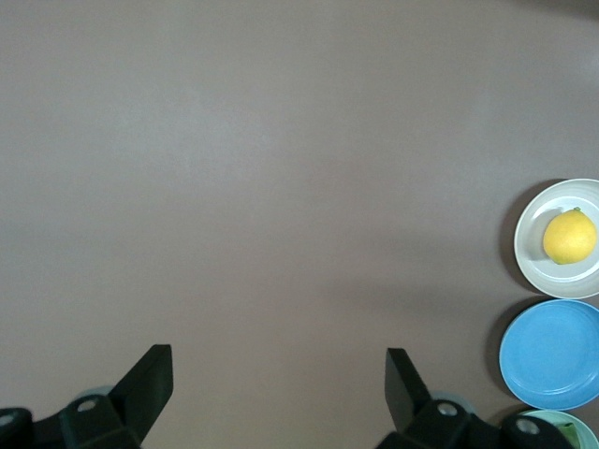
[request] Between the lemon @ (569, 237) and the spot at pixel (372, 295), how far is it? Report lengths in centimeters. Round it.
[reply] 31 cm.
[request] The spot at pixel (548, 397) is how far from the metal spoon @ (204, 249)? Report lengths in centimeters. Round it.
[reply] No metal spoon in this image.
